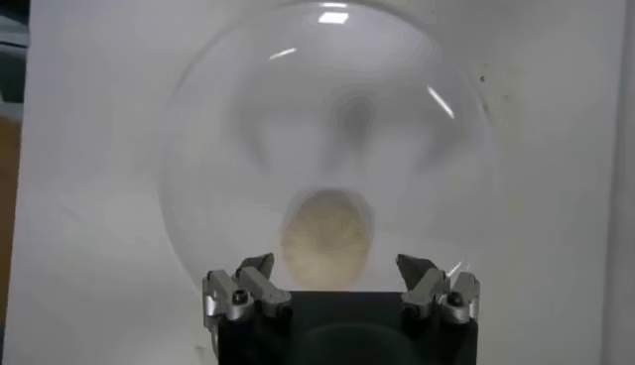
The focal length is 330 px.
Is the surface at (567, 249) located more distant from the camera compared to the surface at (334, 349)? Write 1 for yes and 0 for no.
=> 1
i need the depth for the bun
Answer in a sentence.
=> It's roughly 319 mm from the lens.
